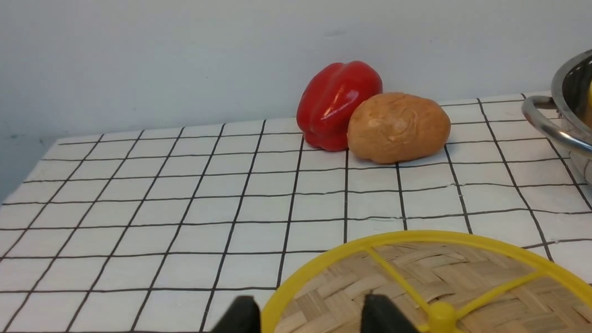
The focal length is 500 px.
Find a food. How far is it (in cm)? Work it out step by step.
Position in the image: (399, 123)
Edges: (348, 128), (450, 128)
Size in pixels = 450 − 348 = 102 px
Physical size ≈ 8.7 cm
Distance from the camera = focal length × physical size ÷ size in pixels = 500 × 8.7 ÷ 102 = 42.6 cm
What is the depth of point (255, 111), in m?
0.553
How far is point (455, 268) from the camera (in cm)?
31.5
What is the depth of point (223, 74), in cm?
52.9
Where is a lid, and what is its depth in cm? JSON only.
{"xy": [526, 327], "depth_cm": 26.9}
